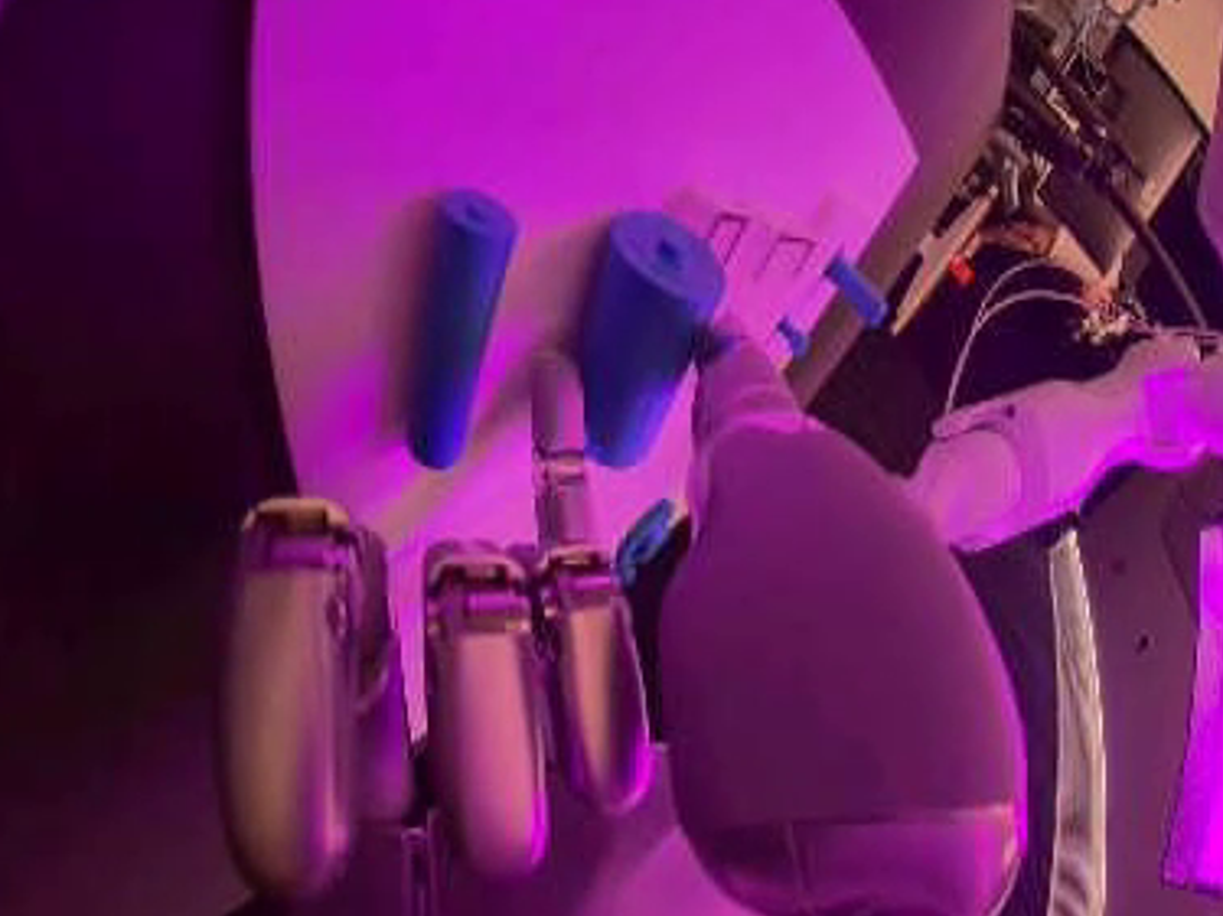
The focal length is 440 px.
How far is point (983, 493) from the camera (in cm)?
33.7
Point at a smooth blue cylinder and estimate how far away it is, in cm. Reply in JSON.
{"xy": [474, 236], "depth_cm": 6.7}
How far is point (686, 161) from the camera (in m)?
0.110
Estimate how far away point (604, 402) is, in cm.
13.2
